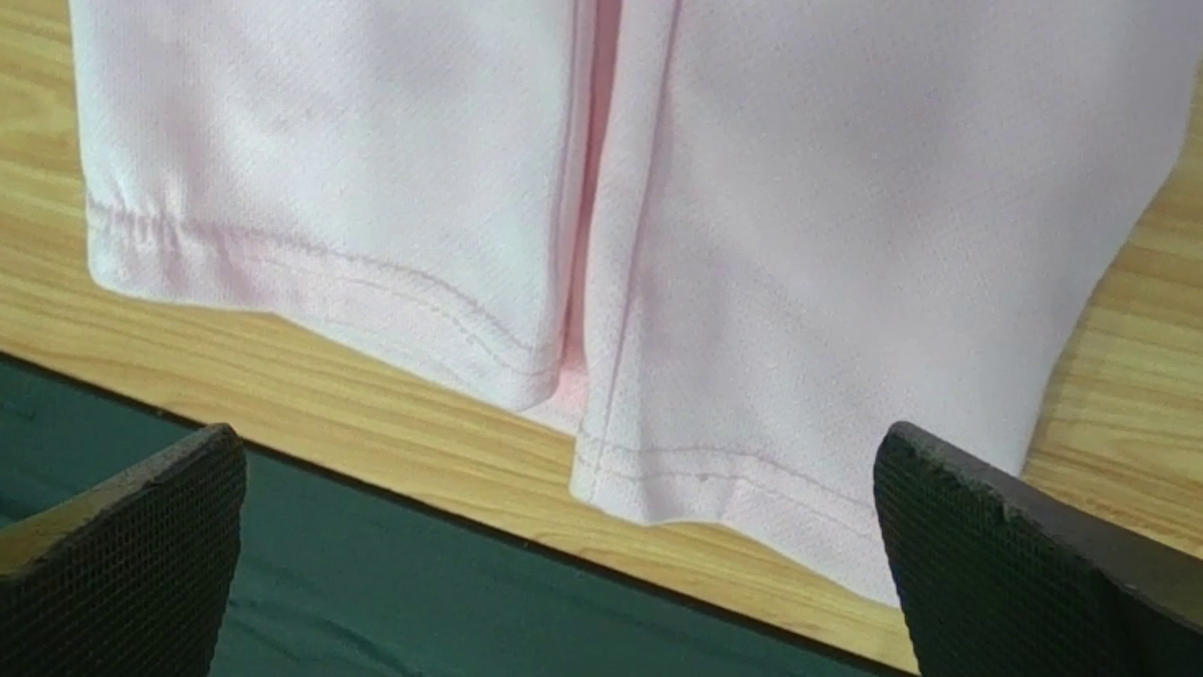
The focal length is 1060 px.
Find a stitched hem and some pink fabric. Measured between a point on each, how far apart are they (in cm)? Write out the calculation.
Stitched hem: pixel (397, 313), depth ≈ 25.6 cm
Pink fabric: pixel (638, 48), depth ≈ 21.0 cm
Offset in the image plane ≈ 7.6 cm
Depth offset = 25.6 − 21.0 = 4.6 cm
Distance = √(offset in the image plane² + depth offset²) = √(7.6² + 4.6²) = 8.9 cm
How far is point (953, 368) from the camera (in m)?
0.215
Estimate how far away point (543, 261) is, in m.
0.238
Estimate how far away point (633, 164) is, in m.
0.221
